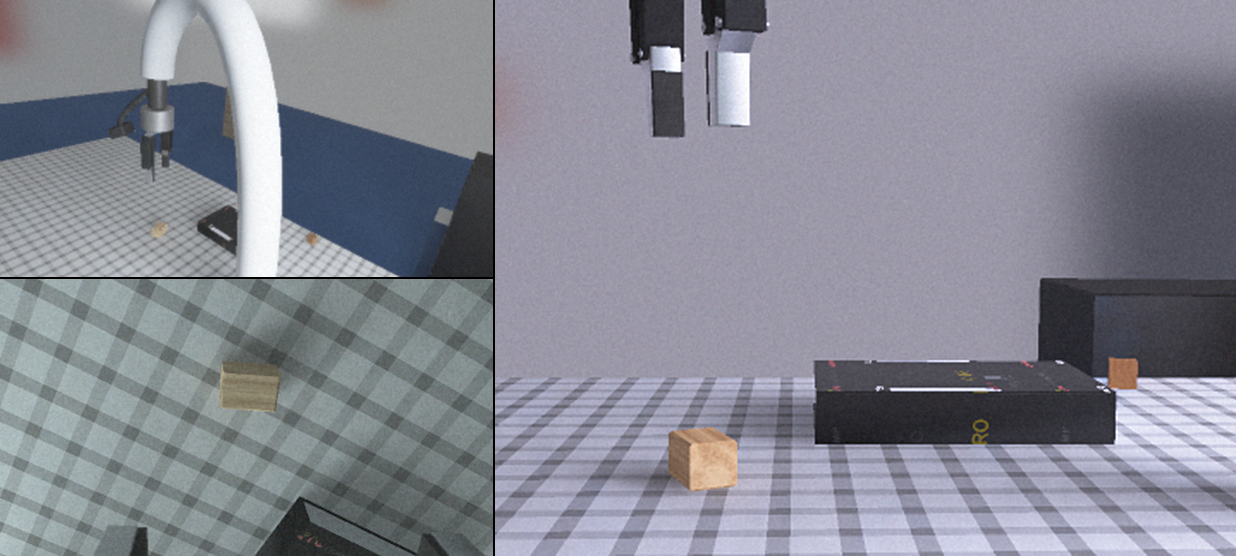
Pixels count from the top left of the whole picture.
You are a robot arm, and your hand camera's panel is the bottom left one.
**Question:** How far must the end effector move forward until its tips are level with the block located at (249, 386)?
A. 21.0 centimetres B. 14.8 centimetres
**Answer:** B

